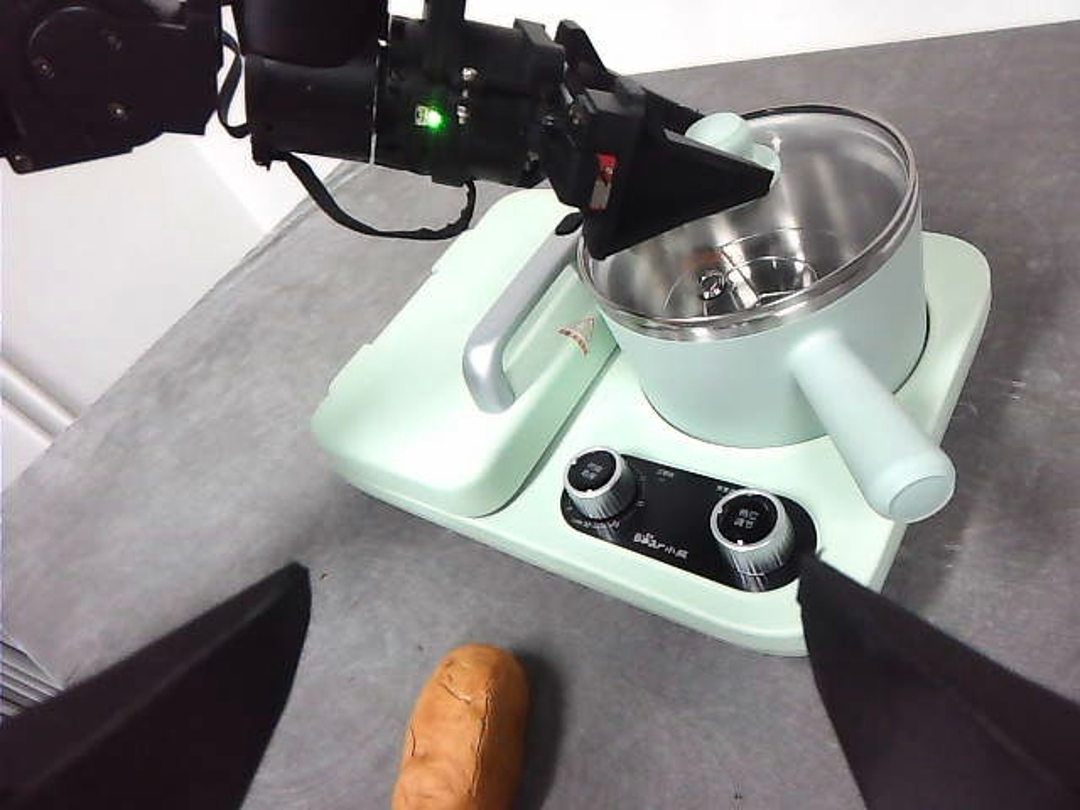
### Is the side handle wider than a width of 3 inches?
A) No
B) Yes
A)

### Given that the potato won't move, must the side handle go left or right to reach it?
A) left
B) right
A)

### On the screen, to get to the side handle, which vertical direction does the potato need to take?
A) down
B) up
B)

